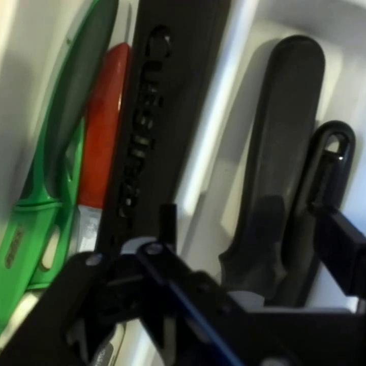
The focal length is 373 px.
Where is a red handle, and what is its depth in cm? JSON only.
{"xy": [103, 127], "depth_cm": 19.5}
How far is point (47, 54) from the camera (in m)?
0.18
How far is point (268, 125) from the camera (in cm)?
18.7
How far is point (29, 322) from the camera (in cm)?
8.9
